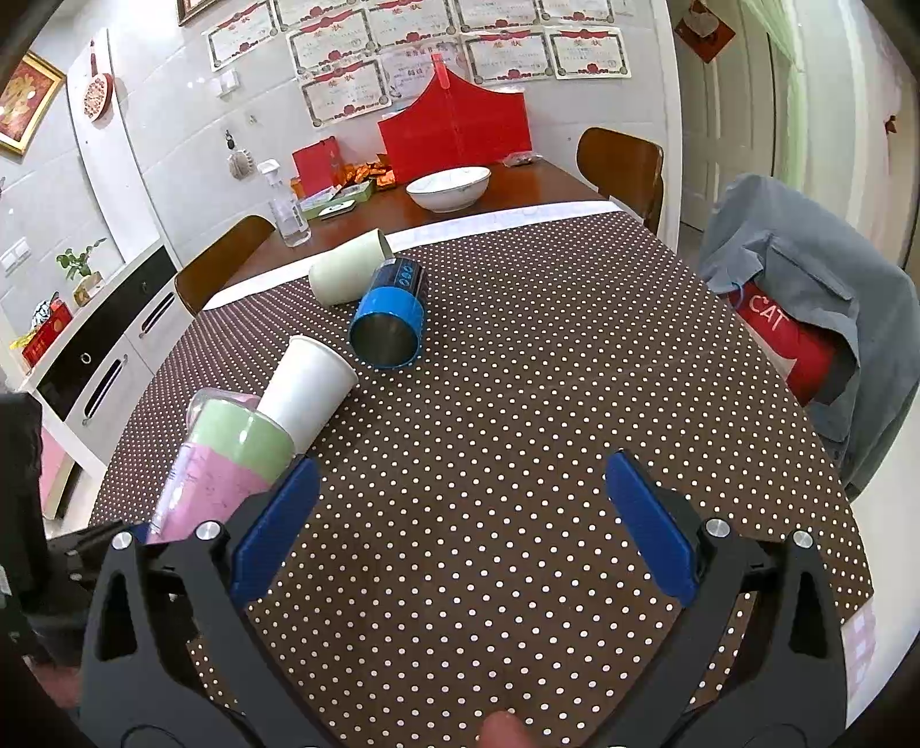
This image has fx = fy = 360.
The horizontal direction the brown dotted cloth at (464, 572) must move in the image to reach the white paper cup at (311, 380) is left.
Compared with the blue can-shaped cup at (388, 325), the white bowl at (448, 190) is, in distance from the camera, farther.
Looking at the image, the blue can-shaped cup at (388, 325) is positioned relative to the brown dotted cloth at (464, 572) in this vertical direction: up.
